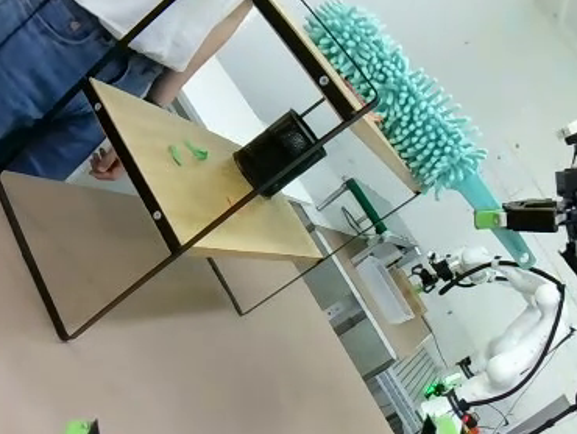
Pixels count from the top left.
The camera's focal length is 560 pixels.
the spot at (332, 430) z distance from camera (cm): 91.7
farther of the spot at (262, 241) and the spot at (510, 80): spot at (510, 80)
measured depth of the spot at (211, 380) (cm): 70.3
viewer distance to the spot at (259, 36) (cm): 190.0
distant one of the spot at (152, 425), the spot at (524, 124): spot at (524, 124)
